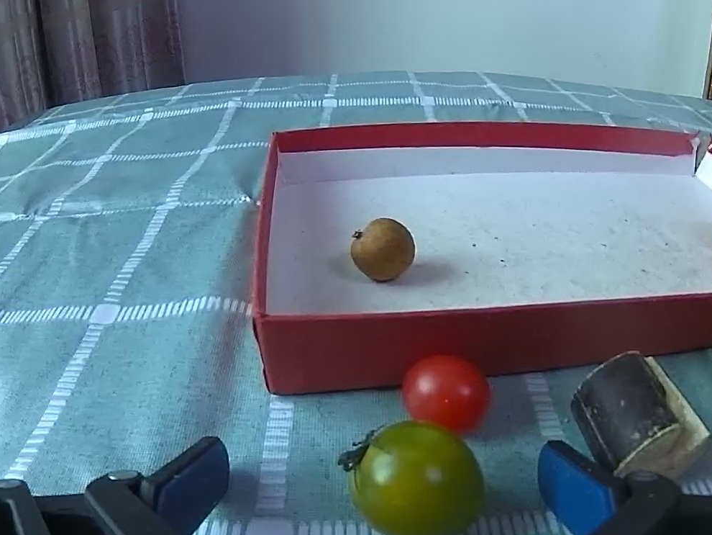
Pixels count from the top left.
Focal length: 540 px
### When painting this scene from back to front, would the brown longan located at (382, 249) be painted before the large green tomato located at (416, 490)?
yes

### If the image were mirrored left to right before planning, on which side, left or right, would the red box located at (544, 345) appear?
left

### In a 1x2 grid whose cells are indexed by decreasing x, which cell contains the red box located at (544, 345), column 0 or column 1?
column 0

